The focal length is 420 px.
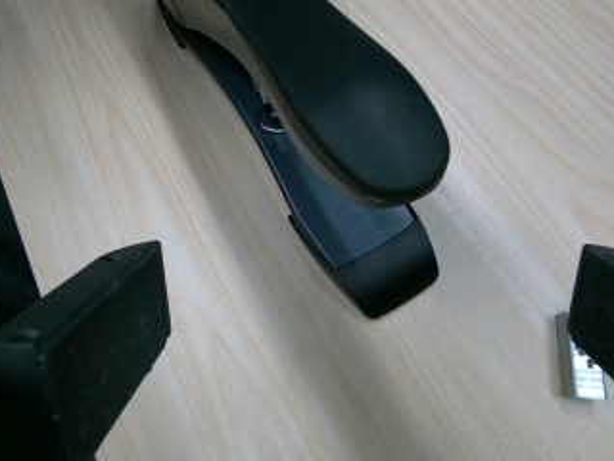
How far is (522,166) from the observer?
0.665 feet

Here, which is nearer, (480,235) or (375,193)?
(375,193)

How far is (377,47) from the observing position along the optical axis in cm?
11.8

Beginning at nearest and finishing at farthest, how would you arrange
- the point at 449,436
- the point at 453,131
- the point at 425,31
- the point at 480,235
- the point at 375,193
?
the point at 375,193
the point at 449,436
the point at 480,235
the point at 453,131
the point at 425,31

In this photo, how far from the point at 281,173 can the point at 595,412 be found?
6.64 inches

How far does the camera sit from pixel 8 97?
25.5 cm

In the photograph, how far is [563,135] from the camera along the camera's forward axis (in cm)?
20.6

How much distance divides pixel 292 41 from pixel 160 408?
0.158 m

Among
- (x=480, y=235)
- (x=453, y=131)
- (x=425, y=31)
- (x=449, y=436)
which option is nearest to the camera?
(x=449, y=436)

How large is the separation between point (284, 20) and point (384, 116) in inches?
1.90

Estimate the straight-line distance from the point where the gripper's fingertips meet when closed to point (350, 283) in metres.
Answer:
0.069

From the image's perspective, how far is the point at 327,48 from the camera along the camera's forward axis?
11.8 centimetres

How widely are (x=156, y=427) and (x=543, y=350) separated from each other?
0.169 m

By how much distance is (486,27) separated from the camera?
235mm

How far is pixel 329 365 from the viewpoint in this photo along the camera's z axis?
0.595 ft

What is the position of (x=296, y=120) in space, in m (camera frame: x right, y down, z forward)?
(-0.003, -0.030, 0.114)

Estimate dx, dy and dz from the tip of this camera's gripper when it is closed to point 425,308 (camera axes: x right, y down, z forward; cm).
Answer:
(3.8, 2.8, 7.3)

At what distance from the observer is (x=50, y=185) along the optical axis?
0.756 feet

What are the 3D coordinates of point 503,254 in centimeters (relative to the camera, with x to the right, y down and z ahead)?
(9.2, 1.1, 18.9)

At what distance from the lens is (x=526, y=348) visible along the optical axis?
0.569ft

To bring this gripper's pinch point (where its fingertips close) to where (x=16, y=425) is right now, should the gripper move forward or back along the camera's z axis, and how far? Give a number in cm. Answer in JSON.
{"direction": "back", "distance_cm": 5.5}

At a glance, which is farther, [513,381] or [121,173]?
[121,173]

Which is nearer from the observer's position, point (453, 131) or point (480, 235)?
point (480, 235)

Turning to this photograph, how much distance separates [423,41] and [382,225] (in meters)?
0.124

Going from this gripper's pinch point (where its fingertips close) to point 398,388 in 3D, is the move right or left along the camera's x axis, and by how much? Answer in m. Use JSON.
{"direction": "right", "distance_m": 0.023}

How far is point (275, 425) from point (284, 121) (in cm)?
12.5

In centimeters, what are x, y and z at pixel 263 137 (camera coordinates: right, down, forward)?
(-2.1, -4.6, 20.8)
